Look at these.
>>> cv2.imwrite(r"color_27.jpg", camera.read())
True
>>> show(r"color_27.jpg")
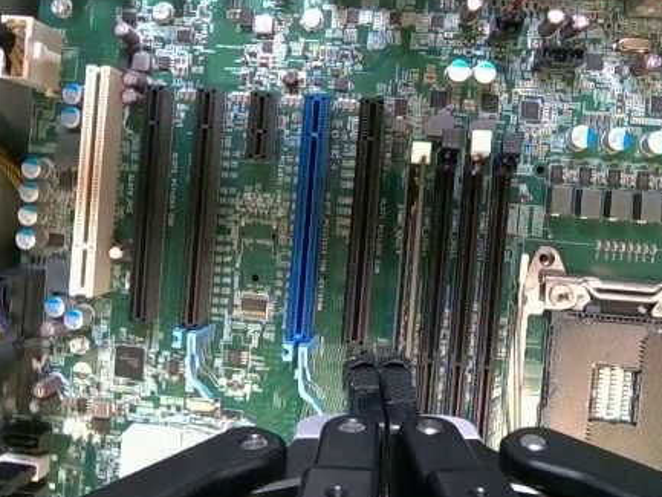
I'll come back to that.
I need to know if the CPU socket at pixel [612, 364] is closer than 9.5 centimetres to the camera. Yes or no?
no
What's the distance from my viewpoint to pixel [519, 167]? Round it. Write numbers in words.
twenty-two centimetres
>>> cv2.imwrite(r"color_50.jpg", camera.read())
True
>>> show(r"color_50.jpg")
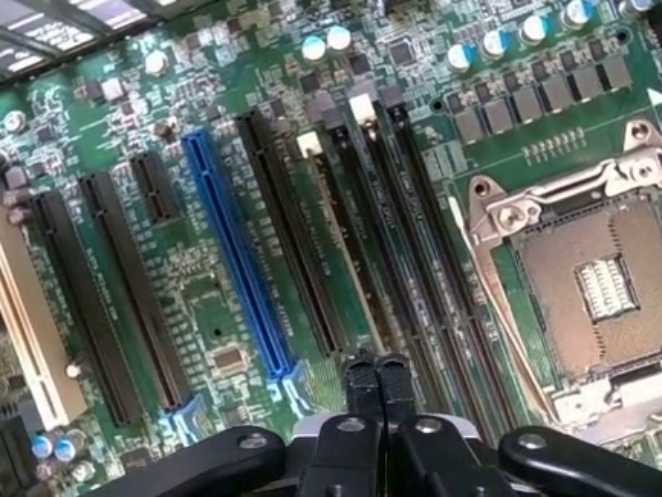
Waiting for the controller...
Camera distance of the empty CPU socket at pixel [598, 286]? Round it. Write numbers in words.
twenty-one centimetres
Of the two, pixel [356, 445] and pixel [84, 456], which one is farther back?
pixel [84, 456]
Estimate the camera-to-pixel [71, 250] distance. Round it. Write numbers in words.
twenty-two centimetres
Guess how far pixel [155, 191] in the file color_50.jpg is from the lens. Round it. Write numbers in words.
twenty-one centimetres
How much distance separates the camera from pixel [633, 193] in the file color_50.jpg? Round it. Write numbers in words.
twenty centimetres
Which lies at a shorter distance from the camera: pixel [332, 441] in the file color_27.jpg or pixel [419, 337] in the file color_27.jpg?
pixel [332, 441] in the file color_27.jpg
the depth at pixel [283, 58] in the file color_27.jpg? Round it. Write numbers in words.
twenty-two centimetres
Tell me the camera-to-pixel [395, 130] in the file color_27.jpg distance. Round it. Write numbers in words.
twenty-two centimetres
